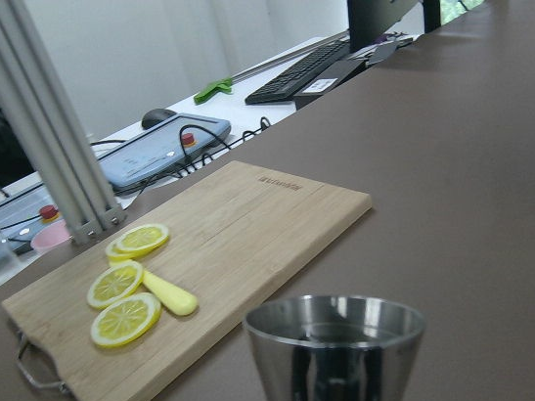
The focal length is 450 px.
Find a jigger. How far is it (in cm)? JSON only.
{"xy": [335, 356], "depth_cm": 9.9}
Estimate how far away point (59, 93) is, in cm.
50.7
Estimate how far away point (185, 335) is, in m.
0.376
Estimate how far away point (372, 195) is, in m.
0.523
